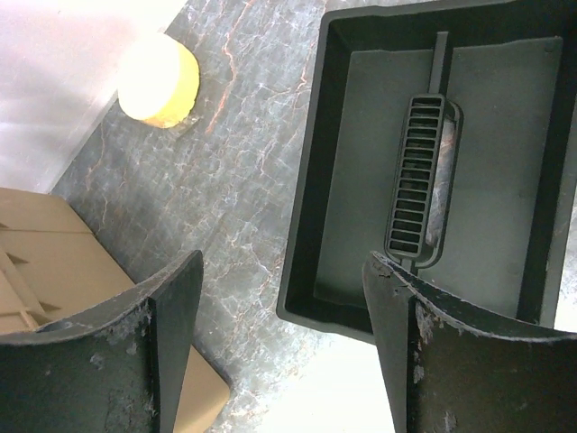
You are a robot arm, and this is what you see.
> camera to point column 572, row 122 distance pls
9.0 in.
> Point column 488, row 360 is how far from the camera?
2.4 in.
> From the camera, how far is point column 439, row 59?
11.5 in.
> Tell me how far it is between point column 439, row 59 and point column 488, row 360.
11.6 in.
